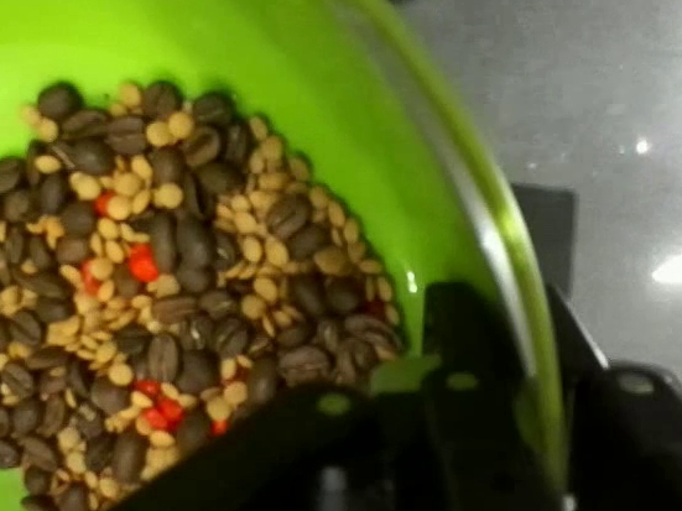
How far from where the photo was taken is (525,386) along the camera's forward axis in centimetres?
13.8

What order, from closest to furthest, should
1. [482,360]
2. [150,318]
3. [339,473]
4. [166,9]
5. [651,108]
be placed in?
[339,473] < [482,360] < [166,9] < [150,318] < [651,108]

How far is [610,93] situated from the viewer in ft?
0.748

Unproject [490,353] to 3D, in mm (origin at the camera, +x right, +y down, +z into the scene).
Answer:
(23, 15, 139)

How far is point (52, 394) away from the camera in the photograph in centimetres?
21.0

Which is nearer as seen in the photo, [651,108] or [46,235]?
[46,235]

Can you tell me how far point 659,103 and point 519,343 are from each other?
0.379 ft

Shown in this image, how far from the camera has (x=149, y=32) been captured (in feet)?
0.606

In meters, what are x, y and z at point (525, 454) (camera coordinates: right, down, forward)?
(0.021, 0.023, 0.104)

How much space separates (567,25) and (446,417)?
0.460 ft

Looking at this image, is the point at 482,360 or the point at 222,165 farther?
the point at 222,165

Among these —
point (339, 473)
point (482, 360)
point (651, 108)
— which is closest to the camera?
point (339, 473)

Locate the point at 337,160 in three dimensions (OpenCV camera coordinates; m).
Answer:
(-0.001, -0.019, 0.185)

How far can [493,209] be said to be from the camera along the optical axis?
129 mm

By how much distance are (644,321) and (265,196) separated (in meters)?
0.113

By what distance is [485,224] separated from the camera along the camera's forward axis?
0.422ft

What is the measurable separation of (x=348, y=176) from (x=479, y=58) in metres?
0.067

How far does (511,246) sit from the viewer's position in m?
0.130

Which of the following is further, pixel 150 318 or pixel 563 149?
pixel 563 149

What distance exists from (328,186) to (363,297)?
24 millimetres

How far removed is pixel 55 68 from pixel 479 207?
0.109 m

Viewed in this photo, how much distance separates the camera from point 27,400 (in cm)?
21.1

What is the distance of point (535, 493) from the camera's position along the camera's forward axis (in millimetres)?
96
